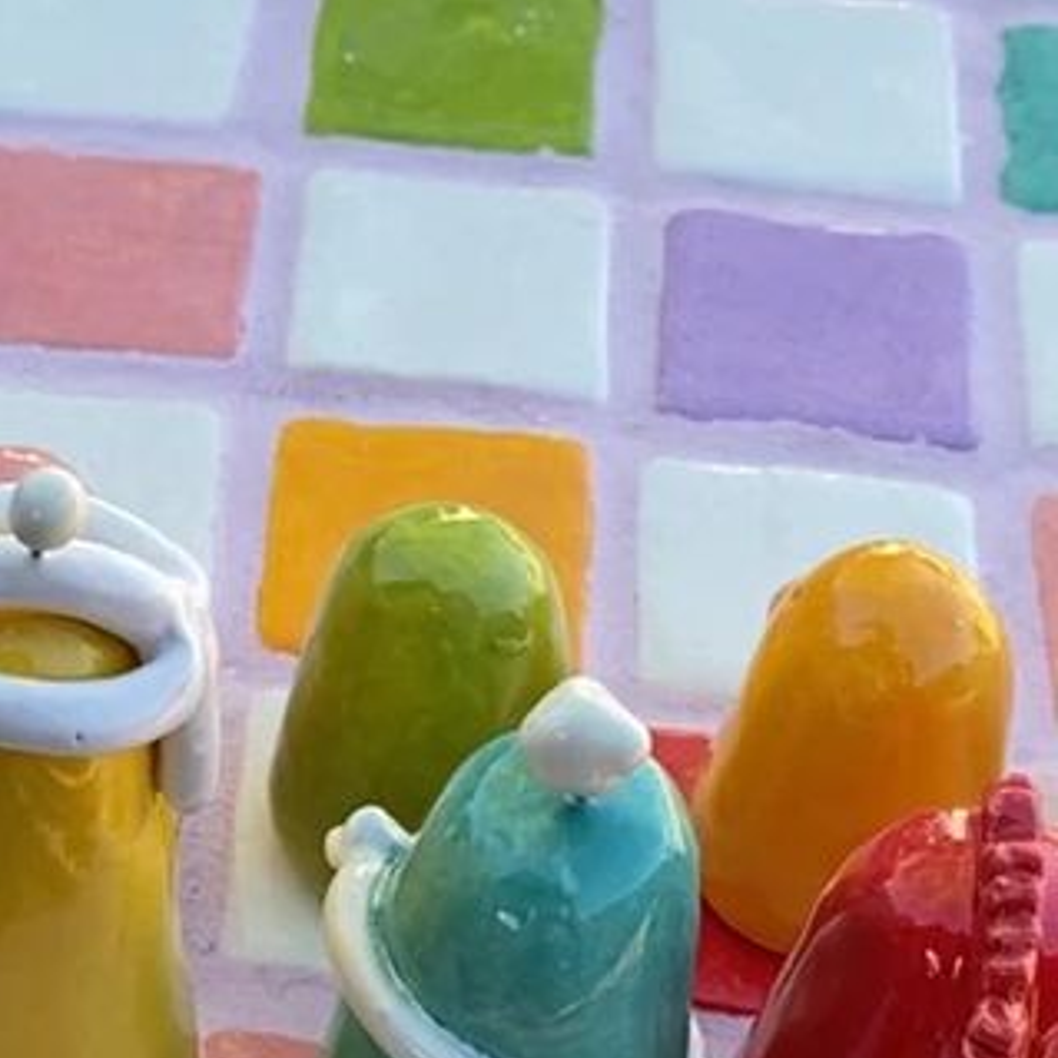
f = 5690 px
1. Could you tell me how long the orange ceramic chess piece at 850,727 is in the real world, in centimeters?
3.9 centimeters
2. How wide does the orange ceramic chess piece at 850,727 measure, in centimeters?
2.4 centimeters
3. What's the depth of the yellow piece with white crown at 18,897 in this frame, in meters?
0.494 meters
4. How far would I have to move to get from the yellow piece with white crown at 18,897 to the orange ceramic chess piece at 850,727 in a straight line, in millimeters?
88 millimeters
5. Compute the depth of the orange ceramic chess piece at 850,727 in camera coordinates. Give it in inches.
20.9 inches
